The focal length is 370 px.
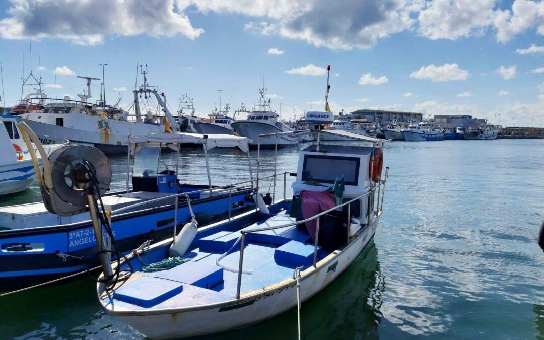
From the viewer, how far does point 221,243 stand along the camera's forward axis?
7316mm

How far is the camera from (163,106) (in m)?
39.9

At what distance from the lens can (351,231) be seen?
7.79m

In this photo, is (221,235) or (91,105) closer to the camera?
(221,235)

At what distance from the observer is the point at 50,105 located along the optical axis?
34938mm

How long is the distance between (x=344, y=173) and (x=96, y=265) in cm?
589

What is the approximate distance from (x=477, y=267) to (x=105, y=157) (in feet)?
29.6

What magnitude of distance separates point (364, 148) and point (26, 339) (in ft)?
25.4

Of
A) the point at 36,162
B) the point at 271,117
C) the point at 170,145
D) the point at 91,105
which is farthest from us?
the point at 271,117

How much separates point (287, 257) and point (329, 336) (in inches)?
57.8

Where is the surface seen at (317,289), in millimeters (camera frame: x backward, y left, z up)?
(-6730, -830, -2183)

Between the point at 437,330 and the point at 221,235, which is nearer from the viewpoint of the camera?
the point at 437,330

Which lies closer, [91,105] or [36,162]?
[36,162]

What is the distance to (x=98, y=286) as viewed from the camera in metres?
5.07

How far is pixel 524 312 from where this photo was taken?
716cm

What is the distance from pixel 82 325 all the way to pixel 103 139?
3197 centimetres

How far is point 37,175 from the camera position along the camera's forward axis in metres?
4.35

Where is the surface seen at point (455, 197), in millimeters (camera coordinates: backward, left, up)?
(-18328, -9106, -1349)

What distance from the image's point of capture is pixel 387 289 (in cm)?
814

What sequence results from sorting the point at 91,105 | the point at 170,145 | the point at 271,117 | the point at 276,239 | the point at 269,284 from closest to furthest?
the point at 269,284, the point at 276,239, the point at 170,145, the point at 91,105, the point at 271,117

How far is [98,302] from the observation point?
23.1 ft

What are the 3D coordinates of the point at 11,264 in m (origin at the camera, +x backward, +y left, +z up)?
(-6.93, 4.88, -1.77)

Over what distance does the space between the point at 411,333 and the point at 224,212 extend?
22.5 ft
